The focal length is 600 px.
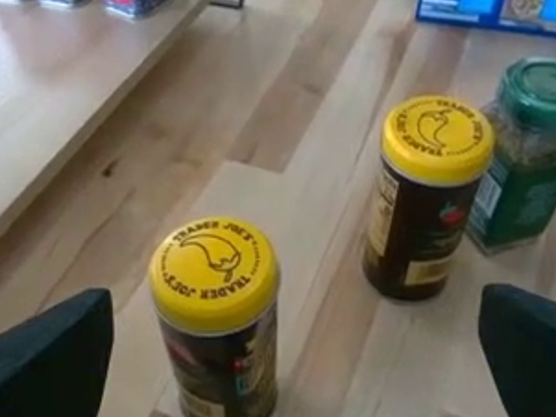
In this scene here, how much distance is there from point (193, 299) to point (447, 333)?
0.568ft

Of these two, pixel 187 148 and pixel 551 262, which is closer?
pixel 551 262

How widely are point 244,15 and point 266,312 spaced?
404 millimetres

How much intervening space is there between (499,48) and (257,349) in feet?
1.287

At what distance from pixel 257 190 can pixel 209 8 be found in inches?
9.94

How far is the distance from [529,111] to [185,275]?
0.613 ft

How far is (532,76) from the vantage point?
305 mm

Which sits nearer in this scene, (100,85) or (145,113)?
(100,85)

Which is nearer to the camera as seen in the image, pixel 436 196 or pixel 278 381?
pixel 436 196

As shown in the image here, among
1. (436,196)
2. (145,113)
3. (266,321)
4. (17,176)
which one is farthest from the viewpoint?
(145,113)

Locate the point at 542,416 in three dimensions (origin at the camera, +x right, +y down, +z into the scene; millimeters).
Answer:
(39, 30, 90)

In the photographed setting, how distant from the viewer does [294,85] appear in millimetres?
483

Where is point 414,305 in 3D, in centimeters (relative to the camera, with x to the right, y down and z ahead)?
(7.5, 5.4, 34.0)

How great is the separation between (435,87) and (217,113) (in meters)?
0.173

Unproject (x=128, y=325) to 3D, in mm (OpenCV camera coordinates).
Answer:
(-84, 65, 328)

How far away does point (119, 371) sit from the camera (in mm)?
310

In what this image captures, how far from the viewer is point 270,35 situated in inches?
21.07

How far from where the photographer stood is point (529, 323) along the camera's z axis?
0.304 ft

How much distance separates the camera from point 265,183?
40.6cm

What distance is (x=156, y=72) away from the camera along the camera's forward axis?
0.497m

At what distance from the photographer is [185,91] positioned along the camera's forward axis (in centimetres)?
47.8

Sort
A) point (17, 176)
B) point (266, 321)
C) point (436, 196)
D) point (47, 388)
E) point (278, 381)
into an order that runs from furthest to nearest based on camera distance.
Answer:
point (17, 176), point (278, 381), point (436, 196), point (266, 321), point (47, 388)

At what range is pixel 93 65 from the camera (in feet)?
1.393
